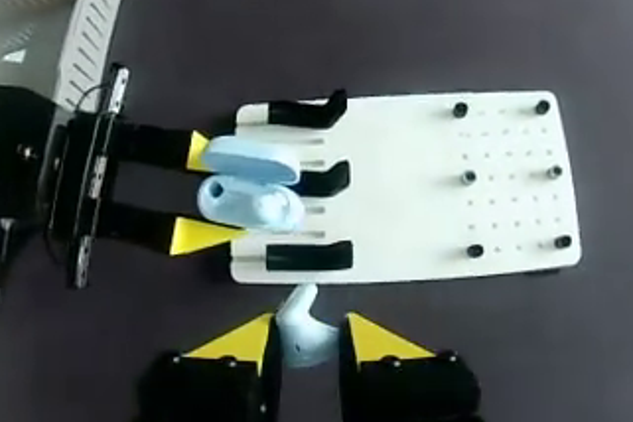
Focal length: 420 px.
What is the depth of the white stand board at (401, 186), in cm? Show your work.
True size ≈ 15.6 cm
Edge pixels: (396, 98), (407, 281)
Size in the image = √((407 - 396)² + (281 - 98)²) = 183 px
Depth = focal length × true size / size in the image = 420 × 15.6 / 183 = 35.8 cm
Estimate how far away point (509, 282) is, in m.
0.31
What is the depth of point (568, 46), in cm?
36.2
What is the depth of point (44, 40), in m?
0.46
